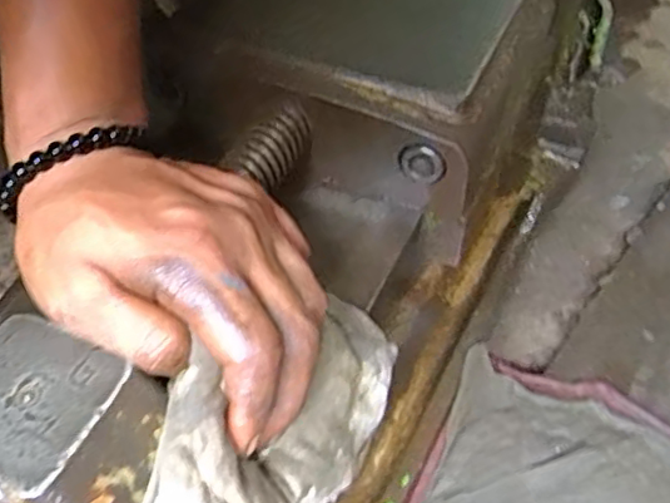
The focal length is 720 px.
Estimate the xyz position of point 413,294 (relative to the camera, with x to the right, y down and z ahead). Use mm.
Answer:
(42, 25, 399)

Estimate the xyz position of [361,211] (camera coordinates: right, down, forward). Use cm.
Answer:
(1.2, -1.9, 36.3)

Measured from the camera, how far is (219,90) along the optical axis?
1.215 feet

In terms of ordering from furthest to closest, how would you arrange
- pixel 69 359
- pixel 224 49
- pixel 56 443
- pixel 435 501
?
pixel 224 49 → pixel 435 501 → pixel 69 359 → pixel 56 443

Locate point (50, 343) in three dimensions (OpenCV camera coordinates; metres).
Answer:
(-0.098, 0.032, 0.238)

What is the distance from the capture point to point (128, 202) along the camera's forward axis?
0.24 meters

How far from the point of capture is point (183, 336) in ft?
0.77

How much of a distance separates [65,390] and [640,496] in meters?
0.26

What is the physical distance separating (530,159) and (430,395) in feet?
0.66

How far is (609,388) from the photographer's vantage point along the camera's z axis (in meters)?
0.37

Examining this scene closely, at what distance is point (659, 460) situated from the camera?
343 millimetres

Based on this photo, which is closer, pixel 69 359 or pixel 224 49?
pixel 69 359

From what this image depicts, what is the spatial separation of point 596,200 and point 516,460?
22.1cm

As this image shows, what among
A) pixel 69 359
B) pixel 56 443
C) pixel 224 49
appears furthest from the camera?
pixel 224 49

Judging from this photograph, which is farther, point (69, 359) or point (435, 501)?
point (435, 501)

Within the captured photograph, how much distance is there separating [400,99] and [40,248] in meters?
0.18

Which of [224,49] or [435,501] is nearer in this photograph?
[435,501]

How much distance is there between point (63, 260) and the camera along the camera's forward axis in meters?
0.23

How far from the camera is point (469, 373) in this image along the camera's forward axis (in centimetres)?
35.3

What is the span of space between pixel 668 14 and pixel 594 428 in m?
0.46

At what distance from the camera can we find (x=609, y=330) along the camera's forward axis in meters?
0.40

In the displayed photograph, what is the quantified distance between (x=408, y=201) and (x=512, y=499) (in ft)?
0.49

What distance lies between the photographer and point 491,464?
1.092ft
